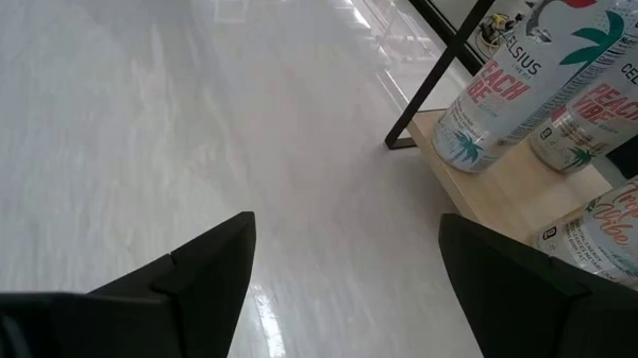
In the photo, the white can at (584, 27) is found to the right of the gripper.
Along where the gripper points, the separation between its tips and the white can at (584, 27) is 11.4 centimeters.
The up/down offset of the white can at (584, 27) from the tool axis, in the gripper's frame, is 6.2 centimeters up.
